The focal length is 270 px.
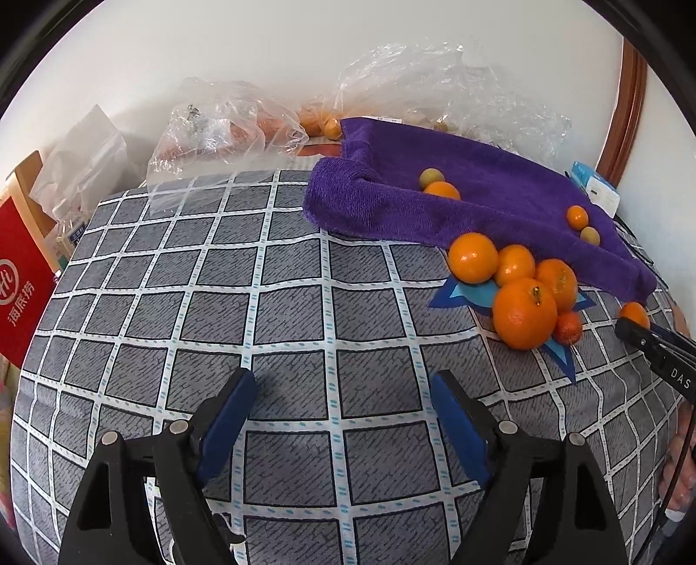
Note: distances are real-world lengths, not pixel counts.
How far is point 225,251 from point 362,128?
0.694 feet

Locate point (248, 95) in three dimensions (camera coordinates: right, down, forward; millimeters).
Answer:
(-124, -268, 255)

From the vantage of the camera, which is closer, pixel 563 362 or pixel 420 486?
pixel 420 486

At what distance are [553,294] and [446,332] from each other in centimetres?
8.5

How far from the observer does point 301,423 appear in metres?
0.103

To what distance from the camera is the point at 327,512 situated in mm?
78

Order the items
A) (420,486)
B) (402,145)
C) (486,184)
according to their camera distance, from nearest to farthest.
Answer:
(420,486) < (486,184) < (402,145)

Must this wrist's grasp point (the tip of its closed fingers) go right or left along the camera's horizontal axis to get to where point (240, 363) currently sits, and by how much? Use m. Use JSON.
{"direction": "left", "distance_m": 0.049}

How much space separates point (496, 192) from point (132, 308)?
0.351m

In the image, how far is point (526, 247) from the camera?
0.538ft

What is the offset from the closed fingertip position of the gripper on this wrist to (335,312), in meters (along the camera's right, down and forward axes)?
(-0.004, -0.029, 0.008)

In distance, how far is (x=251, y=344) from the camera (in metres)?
0.126

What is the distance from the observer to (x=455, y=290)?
0.154 m

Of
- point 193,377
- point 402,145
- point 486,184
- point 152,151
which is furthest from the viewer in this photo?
point 152,151

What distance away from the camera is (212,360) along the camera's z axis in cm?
11.9

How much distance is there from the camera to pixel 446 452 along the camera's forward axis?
0.096m

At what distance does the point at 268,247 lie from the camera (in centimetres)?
17.0

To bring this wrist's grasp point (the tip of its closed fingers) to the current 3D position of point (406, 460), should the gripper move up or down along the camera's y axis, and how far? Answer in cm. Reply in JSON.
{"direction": "down", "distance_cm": 3.0}

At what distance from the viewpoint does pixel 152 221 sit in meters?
0.184

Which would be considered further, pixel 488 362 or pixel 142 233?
pixel 142 233

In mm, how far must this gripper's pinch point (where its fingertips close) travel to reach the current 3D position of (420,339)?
43

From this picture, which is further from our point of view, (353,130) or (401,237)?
(353,130)

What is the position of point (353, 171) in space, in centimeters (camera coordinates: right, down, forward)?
(0.6, -8.5, 16.0)

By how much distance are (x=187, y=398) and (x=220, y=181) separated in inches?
7.71

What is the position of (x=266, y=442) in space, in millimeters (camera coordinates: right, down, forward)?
(-32, 58, 97)

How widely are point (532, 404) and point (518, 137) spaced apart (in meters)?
0.453

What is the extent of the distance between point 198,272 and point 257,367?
3.17 inches
